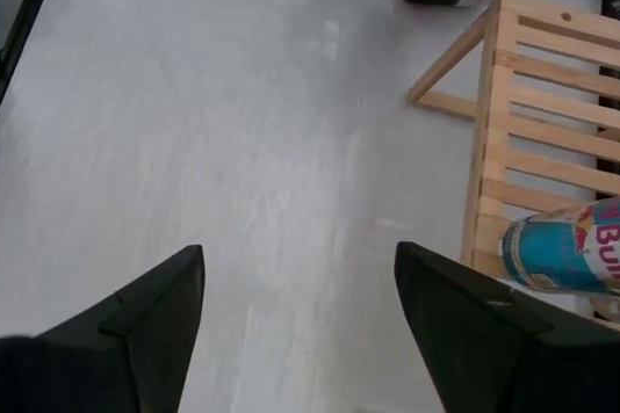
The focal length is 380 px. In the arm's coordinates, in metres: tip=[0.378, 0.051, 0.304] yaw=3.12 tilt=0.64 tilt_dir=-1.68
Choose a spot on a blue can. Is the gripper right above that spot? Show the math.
Blue can: pixel (579, 256)
Going straight down, the gripper lands at: (254, 299)
Error right in the picture ≈ 0.161 m
Error up in the picture ≈ 0.015 m
Picture right, in the arm's axes = (cos(yaw), sin(yaw)) = (cos(3.12), sin(3.12)) = (-1.000, 0.022)
Picture up, in the arm's axes = (-sin(yaw), cos(yaw)) = (-0.022, -1.000)
Move = error right × picture right + error up × picture up = 0.161 × (-1.000, 0.022) + 0.015 × (-0.022, -1.000) = (-0.161, -0.011) m
New position = tip + move = (0.378, 0.051) + (-0.161, -0.011) = (0.217, 0.040) m
Length of the move = √((-0.161)² + (-0.011)²) = 0.161 m
Lined up (within 0.02 m)? 0.161 ≥ 0.02, so no
